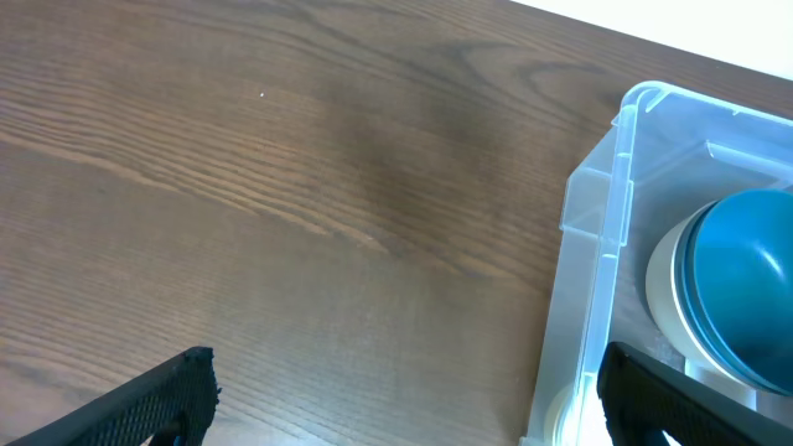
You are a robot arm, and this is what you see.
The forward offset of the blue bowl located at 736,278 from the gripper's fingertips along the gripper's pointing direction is 24.8 centimeters.
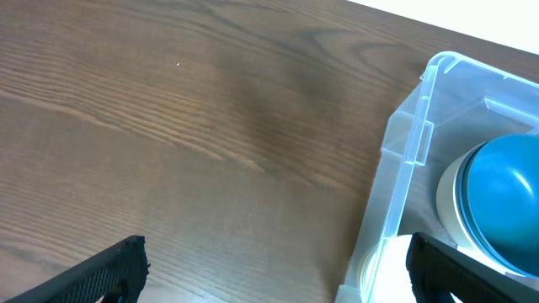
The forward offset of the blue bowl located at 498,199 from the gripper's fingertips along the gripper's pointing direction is 23.9 centimeters.
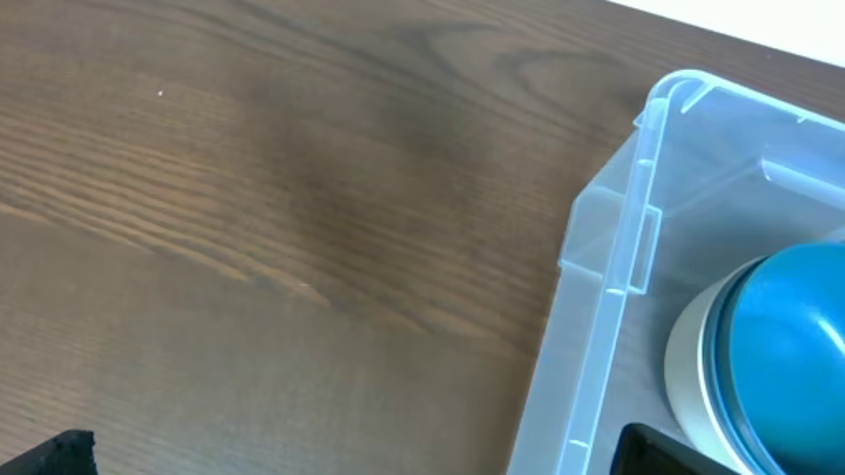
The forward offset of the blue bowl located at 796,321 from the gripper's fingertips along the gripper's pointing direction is 25.4 centimeters.
